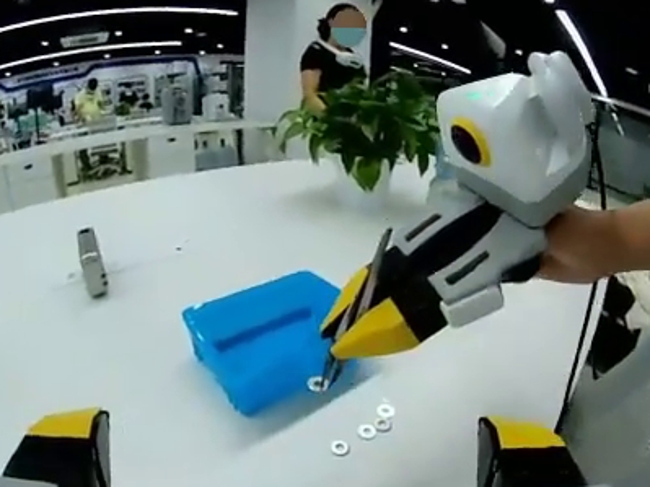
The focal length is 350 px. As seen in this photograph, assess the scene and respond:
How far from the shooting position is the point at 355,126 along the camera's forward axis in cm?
71.3

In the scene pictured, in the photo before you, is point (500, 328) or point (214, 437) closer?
point (214, 437)

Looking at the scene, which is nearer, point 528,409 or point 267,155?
point 528,409

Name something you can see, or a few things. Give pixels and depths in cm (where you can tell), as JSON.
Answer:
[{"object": "small grey box", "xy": [93, 264], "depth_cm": 38.8}, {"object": "single washer", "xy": [318, 383]}, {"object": "blue container", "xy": [258, 341], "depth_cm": 36.9}, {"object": "bench", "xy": [49, 367], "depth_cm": 27.4}]

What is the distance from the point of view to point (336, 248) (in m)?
0.615

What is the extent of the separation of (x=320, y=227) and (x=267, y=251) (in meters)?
0.156

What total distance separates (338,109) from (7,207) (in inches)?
94.89

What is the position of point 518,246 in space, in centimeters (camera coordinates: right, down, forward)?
(9.8, 0.1, 15.4)

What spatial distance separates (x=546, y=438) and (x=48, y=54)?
603.9 cm

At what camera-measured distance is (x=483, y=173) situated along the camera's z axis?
16.4cm

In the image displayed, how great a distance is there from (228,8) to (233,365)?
201.35 inches

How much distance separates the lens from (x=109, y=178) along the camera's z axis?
371.6cm

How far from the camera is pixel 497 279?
0.502 feet

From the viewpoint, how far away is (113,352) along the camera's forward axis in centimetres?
32.0

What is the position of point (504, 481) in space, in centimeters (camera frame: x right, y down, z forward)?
(4.7, 6.0, 6.3)

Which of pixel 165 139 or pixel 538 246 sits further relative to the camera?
pixel 165 139

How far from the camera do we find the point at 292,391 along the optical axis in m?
0.301

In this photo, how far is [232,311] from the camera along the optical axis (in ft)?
1.182
